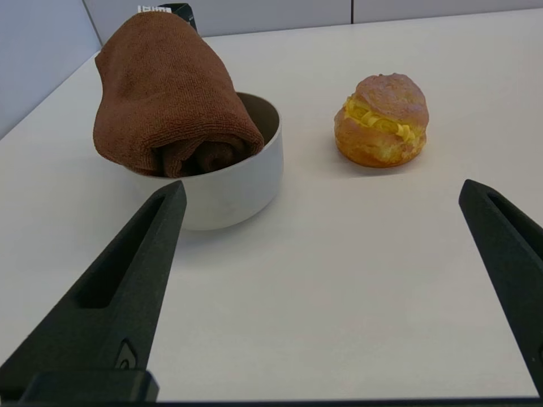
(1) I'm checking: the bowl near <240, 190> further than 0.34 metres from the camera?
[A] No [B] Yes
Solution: A
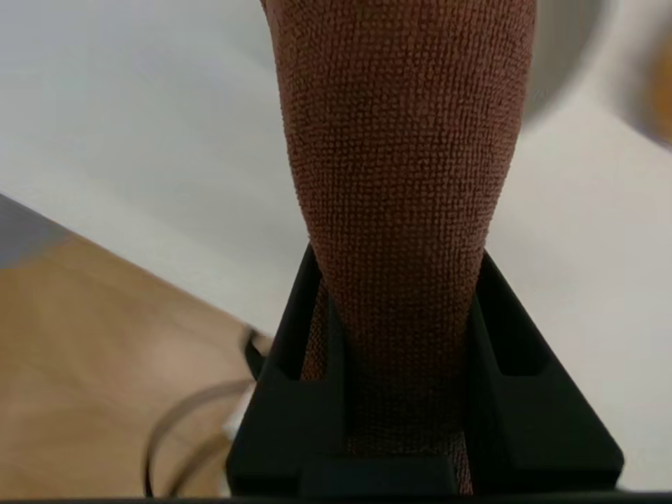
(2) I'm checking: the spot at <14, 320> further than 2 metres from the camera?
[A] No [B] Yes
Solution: A
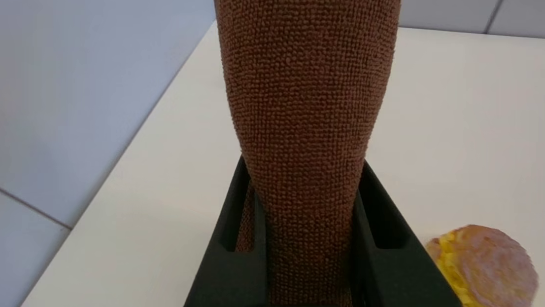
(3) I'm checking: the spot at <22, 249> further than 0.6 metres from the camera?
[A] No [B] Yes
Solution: A
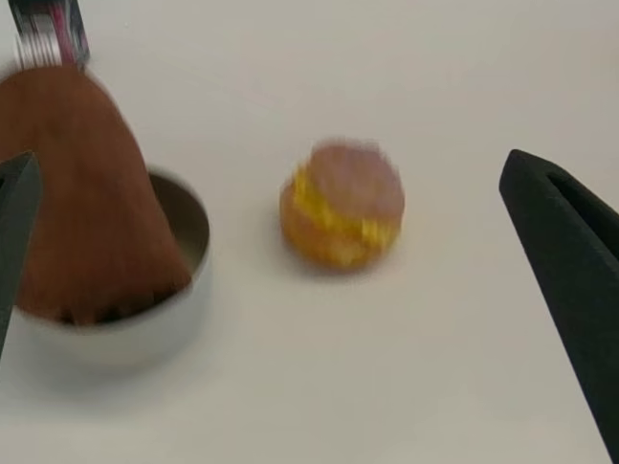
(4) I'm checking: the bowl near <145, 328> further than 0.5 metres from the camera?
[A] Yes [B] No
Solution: B
